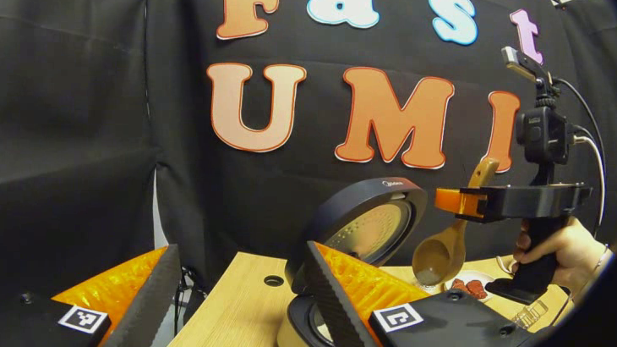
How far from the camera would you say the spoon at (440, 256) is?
Its depth is about 30.8 cm.
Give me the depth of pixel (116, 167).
It's 64.6 cm away.
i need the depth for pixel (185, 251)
Maybe 101.9 cm.
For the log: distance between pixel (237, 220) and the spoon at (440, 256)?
It's about 76.4 cm.
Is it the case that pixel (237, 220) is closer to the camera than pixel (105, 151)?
No
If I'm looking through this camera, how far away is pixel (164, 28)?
Pixel (164, 28) sits about 72.2 cm away.
